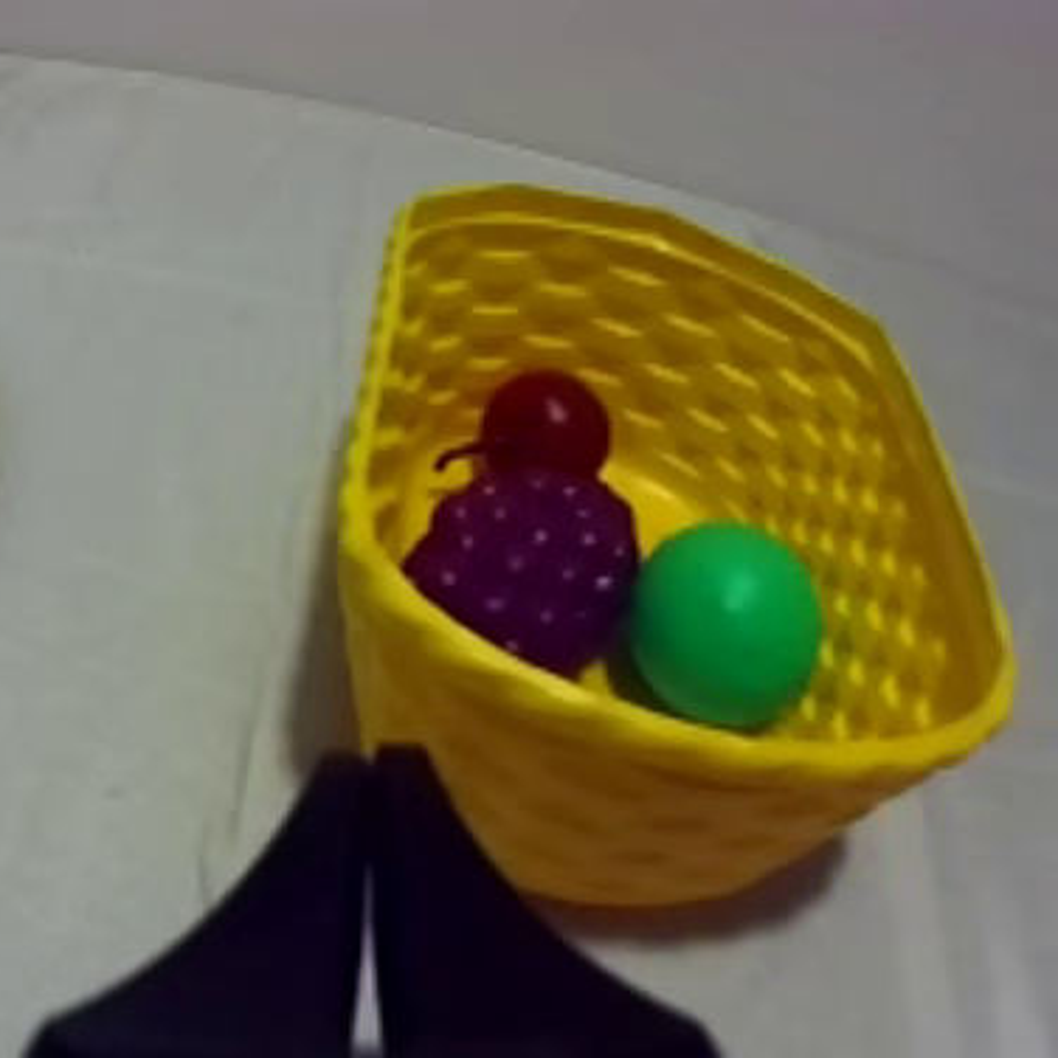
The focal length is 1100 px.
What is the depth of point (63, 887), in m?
0.26
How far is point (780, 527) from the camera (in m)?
0.39
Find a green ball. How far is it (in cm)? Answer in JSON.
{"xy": [724, 626], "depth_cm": 31.4}
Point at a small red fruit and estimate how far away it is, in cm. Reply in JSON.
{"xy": [547, 423], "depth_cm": 37.7}
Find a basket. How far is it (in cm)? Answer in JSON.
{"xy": [676, 789], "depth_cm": 22.2}
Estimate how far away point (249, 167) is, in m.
0.54
